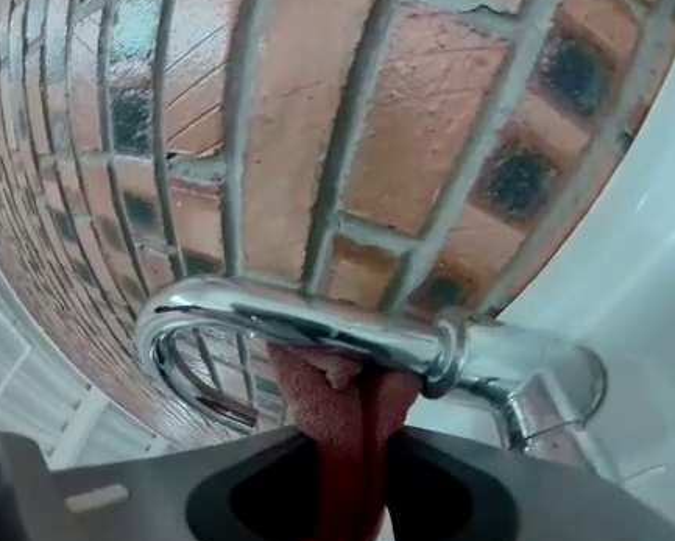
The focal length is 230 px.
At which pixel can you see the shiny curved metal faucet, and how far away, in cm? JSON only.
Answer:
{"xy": [315, 323], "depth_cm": 10.2}

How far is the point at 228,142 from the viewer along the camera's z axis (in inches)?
5.02

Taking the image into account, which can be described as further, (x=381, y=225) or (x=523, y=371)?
(x=381, y=225)

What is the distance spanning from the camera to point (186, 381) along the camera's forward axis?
13.5 centimetres

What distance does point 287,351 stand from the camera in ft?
0.34

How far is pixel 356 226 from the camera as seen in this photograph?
0.14 m

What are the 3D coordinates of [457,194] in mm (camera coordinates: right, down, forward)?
(62, -42, 114)

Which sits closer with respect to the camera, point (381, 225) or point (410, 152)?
point (410, 152)

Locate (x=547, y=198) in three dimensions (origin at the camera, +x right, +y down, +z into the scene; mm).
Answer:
(111, -43, 98)

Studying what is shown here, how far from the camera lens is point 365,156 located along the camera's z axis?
0.383 ft

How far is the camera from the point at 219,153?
13.2cm

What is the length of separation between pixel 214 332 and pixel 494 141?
0.29 metres

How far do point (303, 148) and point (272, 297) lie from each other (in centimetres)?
7.9

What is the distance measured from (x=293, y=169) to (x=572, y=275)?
17.6cm

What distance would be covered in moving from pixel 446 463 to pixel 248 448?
6.7 cm

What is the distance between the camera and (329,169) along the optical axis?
124 millimetres

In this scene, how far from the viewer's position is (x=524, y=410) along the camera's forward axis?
68 millimetres
